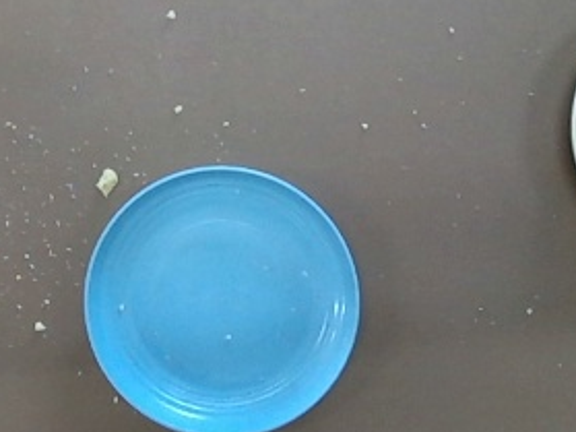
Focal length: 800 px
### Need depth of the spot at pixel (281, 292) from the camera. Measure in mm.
Approximately 593 millimeters.

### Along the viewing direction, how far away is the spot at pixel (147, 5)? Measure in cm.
Approximately 57.4 centimeters.

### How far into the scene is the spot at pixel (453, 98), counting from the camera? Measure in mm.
Approximately 595 millimeters.

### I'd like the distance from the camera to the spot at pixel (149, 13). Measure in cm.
Approximately 57.5 centimeters.

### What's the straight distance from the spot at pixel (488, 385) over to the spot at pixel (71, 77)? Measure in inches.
Approximately 15.1 inches.

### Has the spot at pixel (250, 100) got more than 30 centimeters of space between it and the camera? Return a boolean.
True

